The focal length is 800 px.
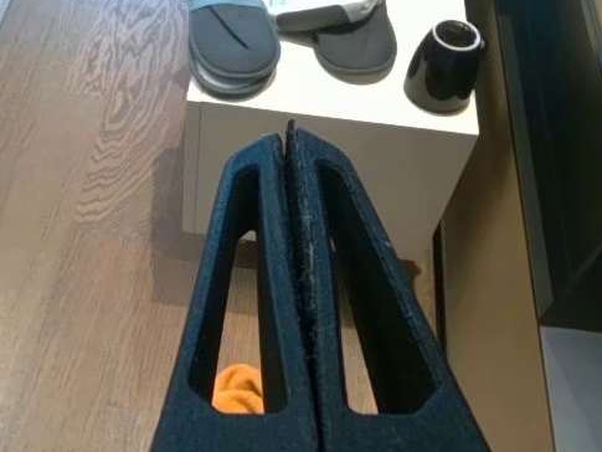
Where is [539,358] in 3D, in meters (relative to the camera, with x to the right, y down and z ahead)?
(0.259, 0.145, 0.916)

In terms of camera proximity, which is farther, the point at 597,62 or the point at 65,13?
the point at 65,13

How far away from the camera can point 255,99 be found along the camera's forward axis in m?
1.024

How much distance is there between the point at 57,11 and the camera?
165.5 centimetres

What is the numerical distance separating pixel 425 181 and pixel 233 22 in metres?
0.343

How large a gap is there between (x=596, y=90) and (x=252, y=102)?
1.331 ft

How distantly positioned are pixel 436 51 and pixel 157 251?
0.589 metres

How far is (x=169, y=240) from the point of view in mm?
1358

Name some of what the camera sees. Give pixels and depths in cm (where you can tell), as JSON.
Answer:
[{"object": "cloth", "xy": [236, 388]}, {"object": "floor", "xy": [20, 302], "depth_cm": 124.5}]

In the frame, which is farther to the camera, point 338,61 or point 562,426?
point 338,61

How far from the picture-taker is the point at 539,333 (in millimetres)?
923

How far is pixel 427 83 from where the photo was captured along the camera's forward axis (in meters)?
1.043

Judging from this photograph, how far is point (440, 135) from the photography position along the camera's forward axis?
1.055 m

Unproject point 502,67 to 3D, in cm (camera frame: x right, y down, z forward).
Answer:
(28.1, -22.7, 115.6)

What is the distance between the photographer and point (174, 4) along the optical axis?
175.0 cm

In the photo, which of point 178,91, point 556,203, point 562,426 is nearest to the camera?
point 562,426

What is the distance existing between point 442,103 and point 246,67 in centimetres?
26.1

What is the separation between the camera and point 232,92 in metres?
1.013
